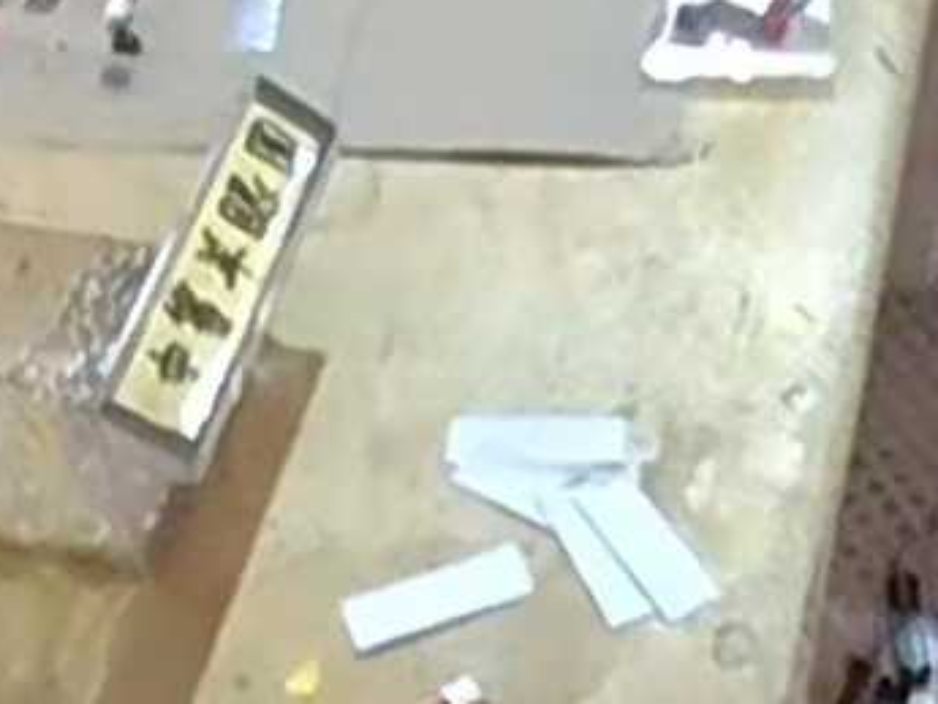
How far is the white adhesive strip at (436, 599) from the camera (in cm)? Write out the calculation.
Edges: (345, 631), (530, 568)
Real span: about 4.9 cm
Apparent span = sqrt((530 - 345)^2 + (631 - 568)^2) = 195 px
Focal length: about 1810 px
Depth = focal length * real span / apparent span = 1810 * 4.9 / 195 = 45.5 cm
